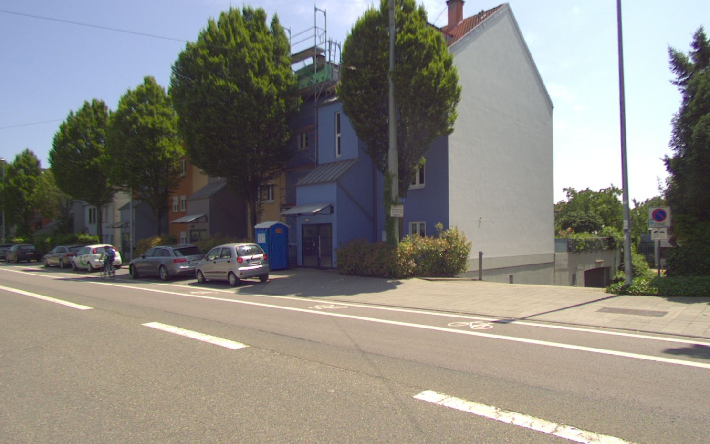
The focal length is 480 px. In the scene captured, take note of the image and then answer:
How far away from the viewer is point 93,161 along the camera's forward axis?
38110 mm

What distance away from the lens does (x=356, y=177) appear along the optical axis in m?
22.3

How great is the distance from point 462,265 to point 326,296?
761 cm

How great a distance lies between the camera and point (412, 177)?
1908 centimetres

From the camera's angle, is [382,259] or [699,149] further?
[382,259]

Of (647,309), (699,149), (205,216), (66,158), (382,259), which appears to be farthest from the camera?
(66,158)

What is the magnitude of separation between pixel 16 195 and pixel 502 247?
5156cm

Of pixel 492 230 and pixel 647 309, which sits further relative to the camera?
pixel 492 230

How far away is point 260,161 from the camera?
23.9 metres

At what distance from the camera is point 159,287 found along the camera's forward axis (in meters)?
18.2

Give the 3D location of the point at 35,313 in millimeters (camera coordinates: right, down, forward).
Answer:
(-6617, 1855, 10110)

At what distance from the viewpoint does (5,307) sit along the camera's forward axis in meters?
11.3

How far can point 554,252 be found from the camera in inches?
1113

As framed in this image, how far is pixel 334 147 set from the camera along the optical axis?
2370 centimetres

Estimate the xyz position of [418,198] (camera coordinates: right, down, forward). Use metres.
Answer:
(2.88, -1.00, 21.28)

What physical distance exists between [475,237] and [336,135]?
831 centimetres

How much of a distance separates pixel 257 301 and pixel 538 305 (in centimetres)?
712

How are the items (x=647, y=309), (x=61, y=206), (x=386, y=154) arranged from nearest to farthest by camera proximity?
1. (x=647, y=309)
2. (x=386, y=154)
3. (x=61, y=206)

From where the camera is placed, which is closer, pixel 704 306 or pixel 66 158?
pixel 704 306

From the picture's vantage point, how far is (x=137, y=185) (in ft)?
103

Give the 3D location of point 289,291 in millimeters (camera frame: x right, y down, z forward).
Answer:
(-2147, 2243, 15724)

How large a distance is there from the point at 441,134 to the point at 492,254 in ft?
20.9

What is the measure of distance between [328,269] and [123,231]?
2254 centimetres
